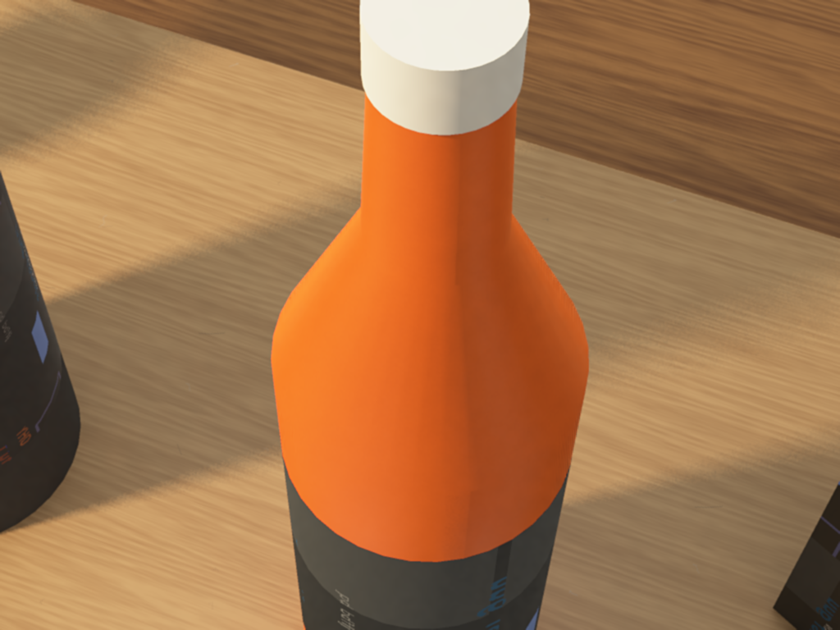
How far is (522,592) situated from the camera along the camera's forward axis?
421 millimetres

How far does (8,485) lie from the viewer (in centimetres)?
52.4

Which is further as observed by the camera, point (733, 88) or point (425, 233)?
point (733, 88)

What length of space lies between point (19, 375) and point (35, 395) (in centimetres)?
1.8

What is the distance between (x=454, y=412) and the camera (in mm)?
335

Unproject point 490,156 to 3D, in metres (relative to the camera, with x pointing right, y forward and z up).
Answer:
(0.013, 0.289, 0.030)

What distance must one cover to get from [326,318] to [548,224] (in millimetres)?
296

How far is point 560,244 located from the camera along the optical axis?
0.617 meters

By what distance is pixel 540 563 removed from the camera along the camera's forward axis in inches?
16.46

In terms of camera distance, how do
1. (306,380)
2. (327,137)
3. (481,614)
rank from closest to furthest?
(306,380)
(481,614)
(327,137)

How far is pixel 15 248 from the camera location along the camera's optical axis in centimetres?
46.7

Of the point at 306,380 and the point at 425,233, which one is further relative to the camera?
the point at 306,380

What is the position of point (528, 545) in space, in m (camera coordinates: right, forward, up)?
(0.028, 0.393, -0.059)

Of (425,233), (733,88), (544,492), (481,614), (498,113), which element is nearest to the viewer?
(498,113)

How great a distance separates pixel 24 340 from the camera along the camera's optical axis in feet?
1.597

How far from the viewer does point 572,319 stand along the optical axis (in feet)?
1.185

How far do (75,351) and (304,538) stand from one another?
21.0cm

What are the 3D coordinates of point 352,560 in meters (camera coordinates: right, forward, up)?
(-0.017, 0.389, -0.062)

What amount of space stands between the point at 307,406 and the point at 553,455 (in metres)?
0.059

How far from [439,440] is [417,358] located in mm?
22

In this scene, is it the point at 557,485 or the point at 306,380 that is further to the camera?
the point at 557,485

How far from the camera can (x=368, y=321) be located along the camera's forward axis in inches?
12.88

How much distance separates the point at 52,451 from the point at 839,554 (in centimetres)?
26.7
